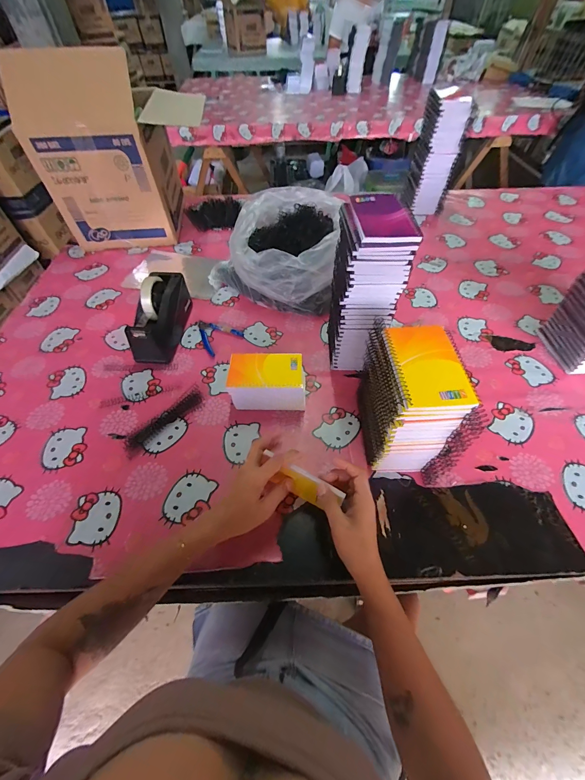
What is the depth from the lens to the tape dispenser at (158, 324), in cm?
66.5
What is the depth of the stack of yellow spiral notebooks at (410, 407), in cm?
47.3
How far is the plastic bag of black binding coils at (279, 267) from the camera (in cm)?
79.7
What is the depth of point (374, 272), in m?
0.52
